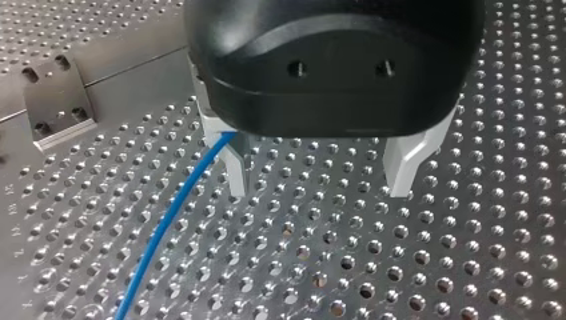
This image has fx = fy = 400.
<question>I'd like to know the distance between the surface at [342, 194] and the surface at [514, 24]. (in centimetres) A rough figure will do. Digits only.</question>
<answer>24</answer>
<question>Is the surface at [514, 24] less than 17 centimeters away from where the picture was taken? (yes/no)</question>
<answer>No.</answer>
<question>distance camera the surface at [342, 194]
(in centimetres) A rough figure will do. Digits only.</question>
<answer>28</answer>
